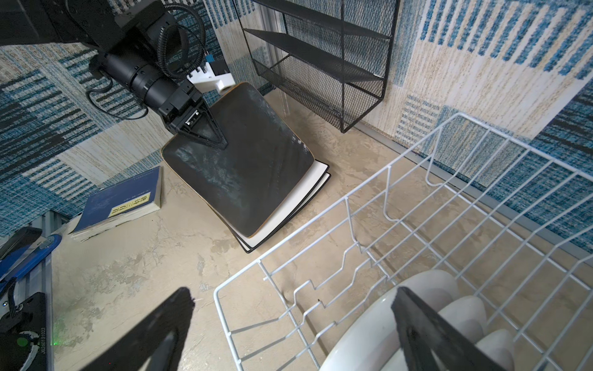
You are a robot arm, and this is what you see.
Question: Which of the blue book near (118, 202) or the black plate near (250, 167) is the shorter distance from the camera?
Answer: black plate

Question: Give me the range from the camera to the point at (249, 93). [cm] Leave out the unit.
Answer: 39.6

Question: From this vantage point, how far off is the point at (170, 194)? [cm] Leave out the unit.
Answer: 49.7

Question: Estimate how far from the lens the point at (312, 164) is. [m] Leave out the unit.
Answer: 0.436

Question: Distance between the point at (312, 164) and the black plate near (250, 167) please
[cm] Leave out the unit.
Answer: 13.0

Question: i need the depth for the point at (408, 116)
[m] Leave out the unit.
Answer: 0.443

